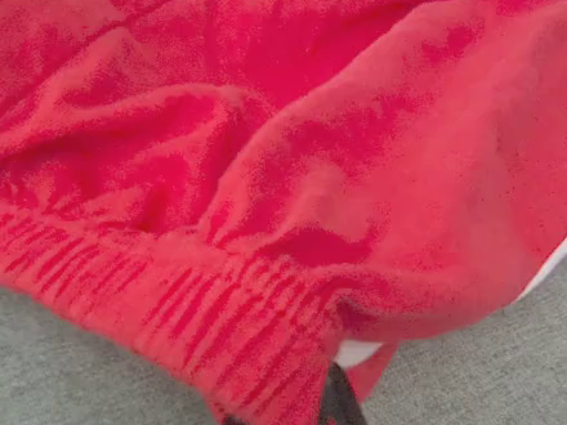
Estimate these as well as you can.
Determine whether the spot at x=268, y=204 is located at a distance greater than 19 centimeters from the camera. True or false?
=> False.
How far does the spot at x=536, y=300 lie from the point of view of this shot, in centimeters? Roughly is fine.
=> ~17 centimeters.
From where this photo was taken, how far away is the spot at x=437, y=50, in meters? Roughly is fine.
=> ~0.22 meters.
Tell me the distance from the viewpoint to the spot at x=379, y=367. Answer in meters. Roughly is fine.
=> ~0.14 meters.
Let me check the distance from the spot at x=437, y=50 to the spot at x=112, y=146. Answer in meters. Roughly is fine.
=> ~0.12 meters.
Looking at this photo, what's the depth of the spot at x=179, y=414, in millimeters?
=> ~128 millimeters.
